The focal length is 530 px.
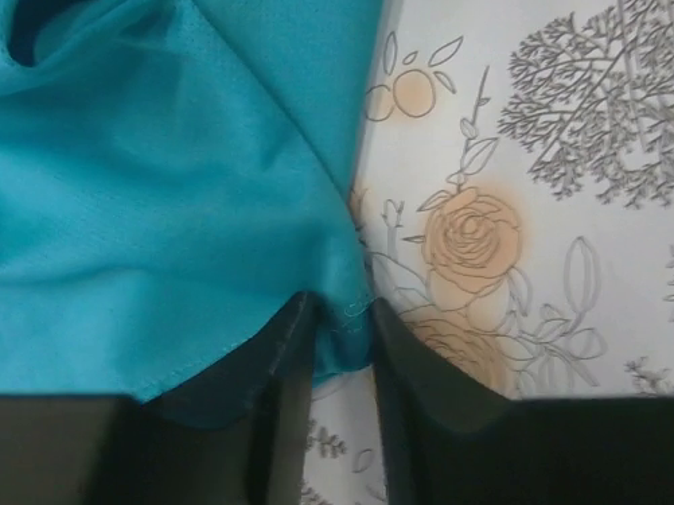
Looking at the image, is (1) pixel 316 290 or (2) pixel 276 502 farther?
(1) pixel 316 290

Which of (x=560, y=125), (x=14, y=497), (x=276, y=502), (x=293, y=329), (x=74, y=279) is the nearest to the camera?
(x=14, y=497)

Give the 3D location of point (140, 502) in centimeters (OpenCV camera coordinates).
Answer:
(-1.2, 1.5, 3.3)

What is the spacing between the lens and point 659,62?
12.7 centimetres

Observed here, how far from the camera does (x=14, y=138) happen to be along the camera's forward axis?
14.8 centimetres

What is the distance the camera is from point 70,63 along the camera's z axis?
139 mm

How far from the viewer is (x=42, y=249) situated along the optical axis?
0.152 metres

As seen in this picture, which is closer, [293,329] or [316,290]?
[293,329]

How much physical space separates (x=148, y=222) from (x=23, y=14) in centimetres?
6.1

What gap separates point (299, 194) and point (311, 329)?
0.121 ft

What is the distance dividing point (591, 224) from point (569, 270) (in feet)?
0.043

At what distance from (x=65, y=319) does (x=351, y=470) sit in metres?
0.099

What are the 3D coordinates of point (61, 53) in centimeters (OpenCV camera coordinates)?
(-7.1, -5.2, 13.5)

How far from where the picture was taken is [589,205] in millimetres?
136

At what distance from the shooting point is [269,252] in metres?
0.148

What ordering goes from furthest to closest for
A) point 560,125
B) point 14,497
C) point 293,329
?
point 560,125
point 293,329
point 14,497

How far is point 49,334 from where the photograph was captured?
0.542ft

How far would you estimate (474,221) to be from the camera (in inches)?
5.64

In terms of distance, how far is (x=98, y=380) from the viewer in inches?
6.34

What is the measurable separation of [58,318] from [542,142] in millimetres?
150

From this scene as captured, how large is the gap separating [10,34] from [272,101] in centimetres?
6.6

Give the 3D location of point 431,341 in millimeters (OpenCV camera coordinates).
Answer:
(27, 25, 151)
